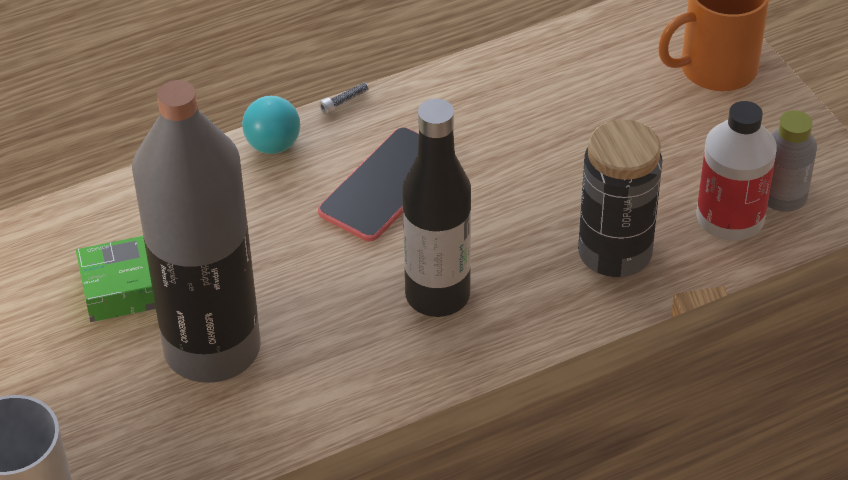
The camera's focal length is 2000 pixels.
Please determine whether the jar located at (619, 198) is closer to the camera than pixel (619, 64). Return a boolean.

true

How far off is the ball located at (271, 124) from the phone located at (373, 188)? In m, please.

0.12

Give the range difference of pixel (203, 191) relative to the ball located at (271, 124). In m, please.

-0.32

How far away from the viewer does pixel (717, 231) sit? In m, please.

1.88

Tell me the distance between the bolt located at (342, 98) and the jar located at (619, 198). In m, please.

0.36

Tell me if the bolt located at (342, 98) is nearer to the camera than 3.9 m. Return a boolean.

true

